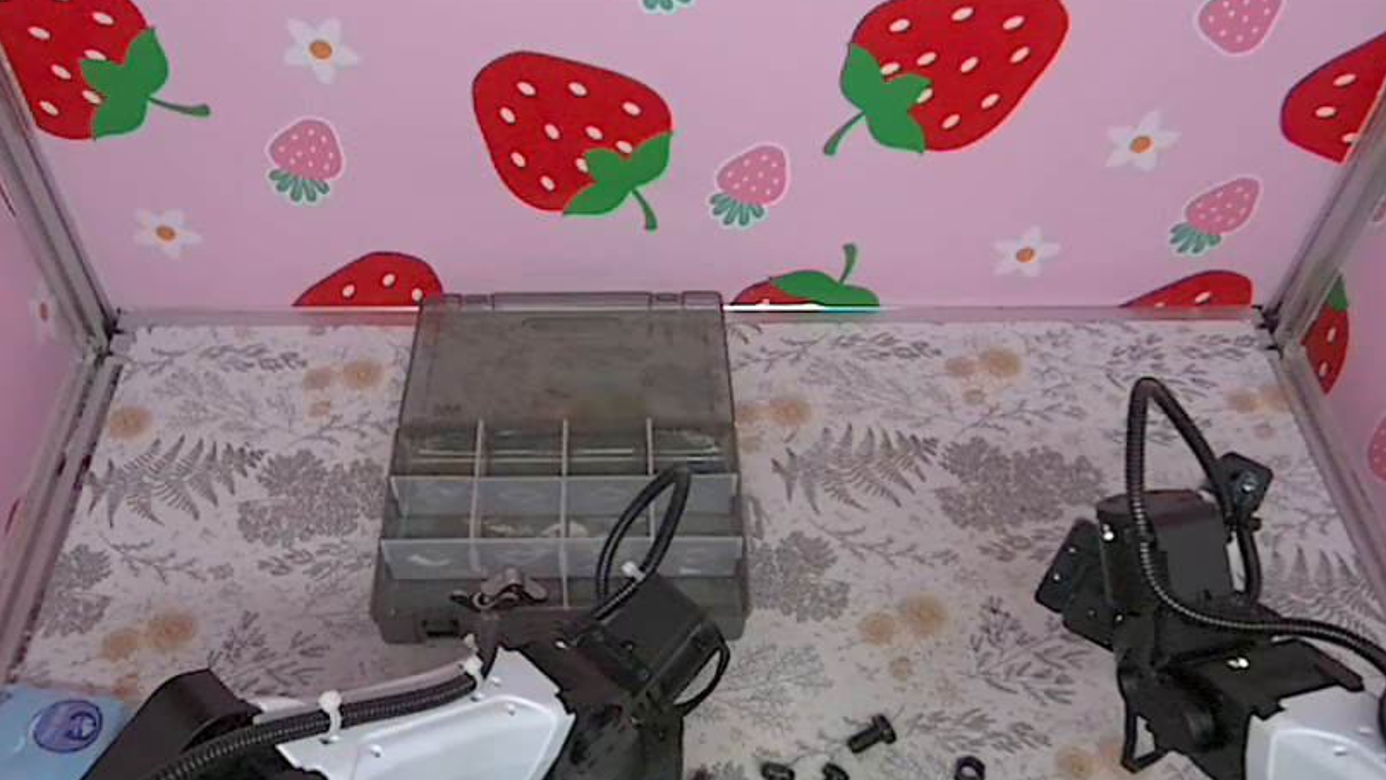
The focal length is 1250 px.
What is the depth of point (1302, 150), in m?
1.136
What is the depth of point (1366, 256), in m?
1.175
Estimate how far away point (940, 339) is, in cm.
122.1
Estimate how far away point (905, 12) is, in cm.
103.3
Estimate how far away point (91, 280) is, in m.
1.220
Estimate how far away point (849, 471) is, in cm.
111.9
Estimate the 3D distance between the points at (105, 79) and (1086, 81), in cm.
83.7
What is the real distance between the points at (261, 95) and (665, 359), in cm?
43.3
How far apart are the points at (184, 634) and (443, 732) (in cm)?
52.1
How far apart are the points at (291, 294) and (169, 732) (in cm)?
82.6
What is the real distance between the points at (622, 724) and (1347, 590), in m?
0.702
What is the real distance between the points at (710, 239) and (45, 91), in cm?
60.1
